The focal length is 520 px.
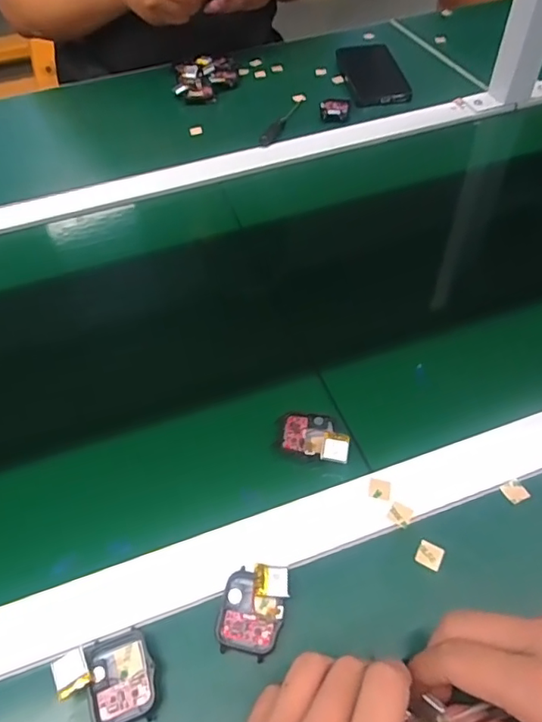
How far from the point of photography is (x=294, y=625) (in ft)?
1.03

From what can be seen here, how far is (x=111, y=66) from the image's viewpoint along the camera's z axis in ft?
2.92

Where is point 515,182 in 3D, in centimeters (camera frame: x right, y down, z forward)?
(60.5, -44.4, 128.3)

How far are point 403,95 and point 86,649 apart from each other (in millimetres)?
729

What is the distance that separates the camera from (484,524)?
350mm

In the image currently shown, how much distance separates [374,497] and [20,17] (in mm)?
928

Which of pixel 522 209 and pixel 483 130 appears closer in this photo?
pixel 483 130

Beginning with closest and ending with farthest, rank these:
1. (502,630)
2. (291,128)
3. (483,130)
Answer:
(502,630)
(291,128)
(483,130)

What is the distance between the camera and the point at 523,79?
67.3 centimetres

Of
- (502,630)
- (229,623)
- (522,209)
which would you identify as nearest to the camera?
(502,630)

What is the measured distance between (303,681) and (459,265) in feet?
2.67

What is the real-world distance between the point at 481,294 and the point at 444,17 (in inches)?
19.88

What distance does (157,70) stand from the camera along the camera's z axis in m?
0.78

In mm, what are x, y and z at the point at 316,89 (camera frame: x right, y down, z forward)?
(67, -394, 752)

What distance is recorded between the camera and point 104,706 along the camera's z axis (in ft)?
0.95

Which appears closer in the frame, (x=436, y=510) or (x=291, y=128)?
(x=436, y=510)

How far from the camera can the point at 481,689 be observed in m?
0.23

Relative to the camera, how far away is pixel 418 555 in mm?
338

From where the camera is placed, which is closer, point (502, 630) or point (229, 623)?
point (502, 630)

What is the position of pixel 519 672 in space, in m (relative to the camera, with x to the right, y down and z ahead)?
(0.108, 0.135, 0.224)

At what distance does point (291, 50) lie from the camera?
84.4 cm

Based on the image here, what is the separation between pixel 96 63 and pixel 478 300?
0.80 meters
